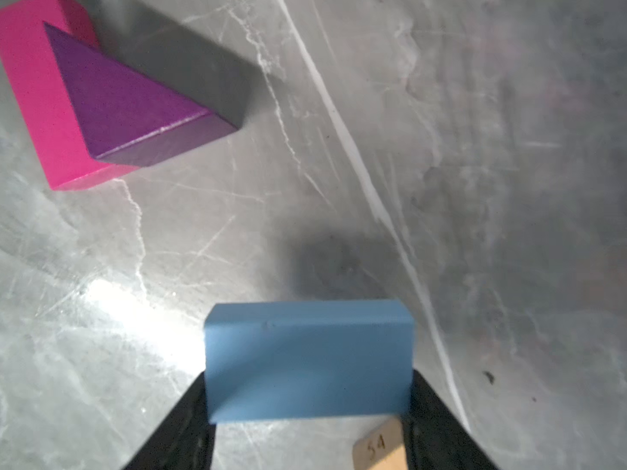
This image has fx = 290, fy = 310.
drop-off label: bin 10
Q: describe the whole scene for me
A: A black gripper is holding a blue block above a grey marbled surface with white veins. A purple triangular block leans on or sits against a pink block at the top left. Part of a wooden-coloured block with dark markings shows at the bottom edge.
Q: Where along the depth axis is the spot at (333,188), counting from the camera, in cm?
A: 12.1
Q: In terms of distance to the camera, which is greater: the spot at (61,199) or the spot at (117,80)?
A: spot at (61,199)
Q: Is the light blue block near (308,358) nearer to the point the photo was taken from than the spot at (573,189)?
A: yes
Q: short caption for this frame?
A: Gripper holding a blue block
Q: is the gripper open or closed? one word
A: Closed
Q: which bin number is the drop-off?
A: Bin 10
